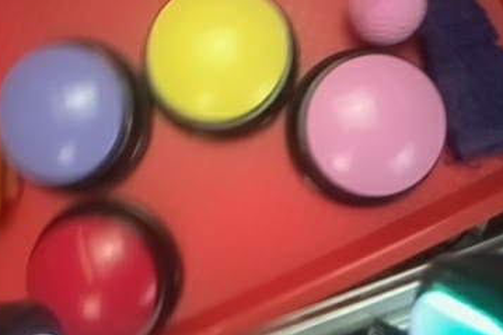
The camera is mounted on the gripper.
The estimated width of the pink button seen at 371,114 is eight centimetres.
Measured point to point, the lavender-blue button seen at 66,101 and the purple cloth seen at 502,108 are twenty-three centimetres apart.
The straight-line distance between the yellow button seen at 219,48 and the pink button seen at 371,114 is eight centimetres.
The picture puts the purple cloth at a depth of twenty-five centimetres.
The picture puts the lavender-blue button seen at 66,101 at a depth of twenty-three centimetres.
